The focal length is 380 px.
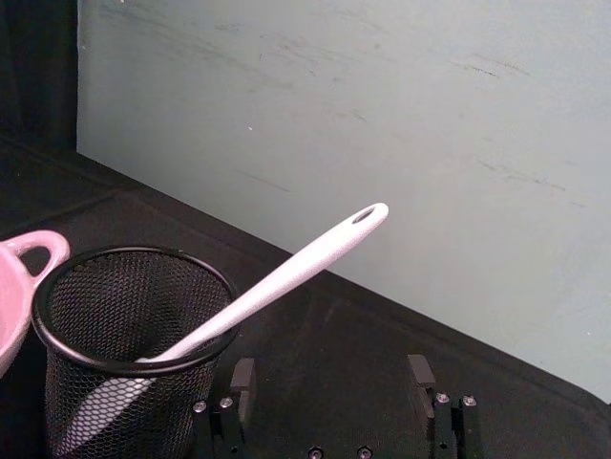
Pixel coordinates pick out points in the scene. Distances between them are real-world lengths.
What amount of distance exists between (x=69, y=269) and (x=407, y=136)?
0.59 meters

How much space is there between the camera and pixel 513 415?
34.1cm

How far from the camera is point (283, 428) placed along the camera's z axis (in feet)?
0.86

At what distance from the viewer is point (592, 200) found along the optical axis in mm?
605

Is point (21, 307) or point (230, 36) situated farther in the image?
point (230, 36)

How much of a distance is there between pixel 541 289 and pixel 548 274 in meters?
0.03

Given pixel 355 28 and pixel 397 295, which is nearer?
pixel 355 28

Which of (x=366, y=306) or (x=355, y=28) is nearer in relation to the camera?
(x=366, y=306)

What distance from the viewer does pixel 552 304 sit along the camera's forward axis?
0.69m

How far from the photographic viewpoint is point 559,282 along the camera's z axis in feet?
2.19

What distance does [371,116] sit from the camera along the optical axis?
667 mm

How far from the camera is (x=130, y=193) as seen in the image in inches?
18.13

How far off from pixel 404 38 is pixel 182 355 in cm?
60.8

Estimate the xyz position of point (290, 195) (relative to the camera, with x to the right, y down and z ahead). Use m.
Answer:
(-0.030, -0.071, 0.776)

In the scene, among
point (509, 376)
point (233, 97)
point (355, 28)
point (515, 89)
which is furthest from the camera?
point (233, 97)

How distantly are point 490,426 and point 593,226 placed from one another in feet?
1.54

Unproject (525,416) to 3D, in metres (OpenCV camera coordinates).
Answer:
(0.204, 0.173, 0.345)

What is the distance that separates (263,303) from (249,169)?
648 mm

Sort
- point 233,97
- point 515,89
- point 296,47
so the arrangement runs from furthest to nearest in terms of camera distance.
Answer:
point 233,97 → point 296,47 → point 515,89

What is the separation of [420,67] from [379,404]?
0.53 meters

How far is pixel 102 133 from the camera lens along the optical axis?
873 millimetres

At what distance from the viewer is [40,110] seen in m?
0.81

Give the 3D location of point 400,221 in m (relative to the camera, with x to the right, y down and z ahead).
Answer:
(0.183, -0.016, 0.721)
